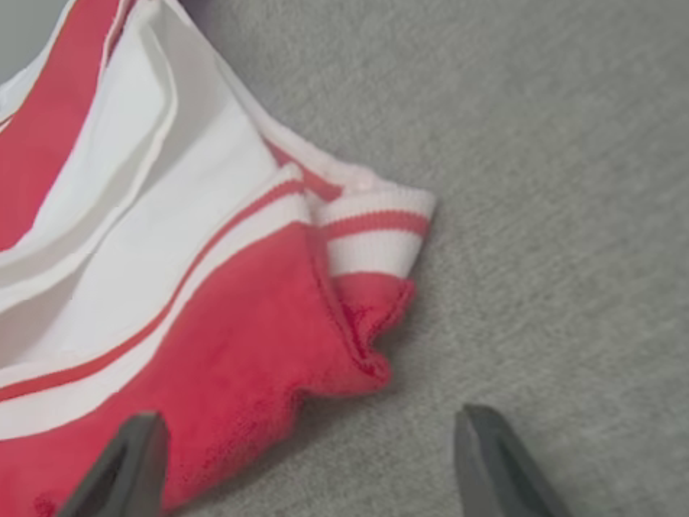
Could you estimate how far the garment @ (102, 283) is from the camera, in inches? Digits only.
6.4
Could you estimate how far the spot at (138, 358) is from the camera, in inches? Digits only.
5.7
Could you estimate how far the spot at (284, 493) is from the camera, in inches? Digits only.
4.8
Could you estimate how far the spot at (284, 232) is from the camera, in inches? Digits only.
5.1
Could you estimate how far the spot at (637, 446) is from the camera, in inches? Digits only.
3.5
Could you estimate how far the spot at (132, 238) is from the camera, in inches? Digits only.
6.4
